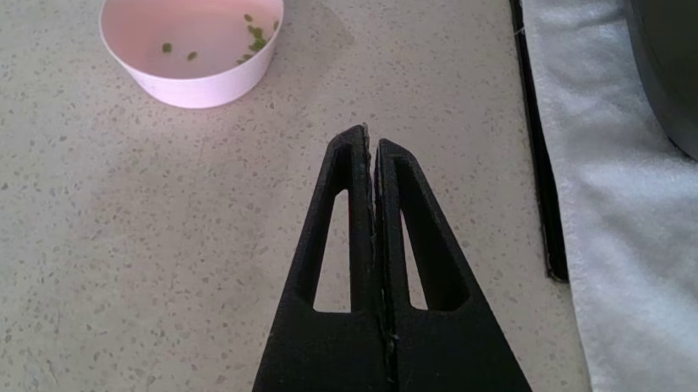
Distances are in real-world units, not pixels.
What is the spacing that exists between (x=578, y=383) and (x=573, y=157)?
136mm

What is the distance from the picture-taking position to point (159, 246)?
318 mm

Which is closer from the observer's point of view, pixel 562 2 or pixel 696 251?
pixel 696 251

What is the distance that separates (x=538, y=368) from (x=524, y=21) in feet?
0.808

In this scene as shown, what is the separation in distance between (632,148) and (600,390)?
0.509ft

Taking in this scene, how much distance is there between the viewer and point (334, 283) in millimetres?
303

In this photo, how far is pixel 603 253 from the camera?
327mm

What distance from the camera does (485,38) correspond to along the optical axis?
40.4 centimetres

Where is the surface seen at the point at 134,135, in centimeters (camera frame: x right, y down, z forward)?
(-14.1, -4.0, 35.1)

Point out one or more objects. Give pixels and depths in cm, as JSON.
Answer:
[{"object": "white cloth", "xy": [683, 299], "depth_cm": 31.6}, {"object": "pink bowl", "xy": [190, 26], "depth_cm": 39.4}]

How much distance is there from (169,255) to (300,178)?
9.1 cm

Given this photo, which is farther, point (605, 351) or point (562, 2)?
point (562, 2)

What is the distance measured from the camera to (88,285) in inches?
11.97

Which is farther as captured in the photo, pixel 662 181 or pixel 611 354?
pixel 662 181

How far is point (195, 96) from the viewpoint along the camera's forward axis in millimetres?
346

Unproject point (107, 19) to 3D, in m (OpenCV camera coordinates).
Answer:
(-0.159, -0.117, 0.349)

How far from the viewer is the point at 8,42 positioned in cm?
38.2

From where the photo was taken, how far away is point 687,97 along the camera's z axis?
0.302 meters
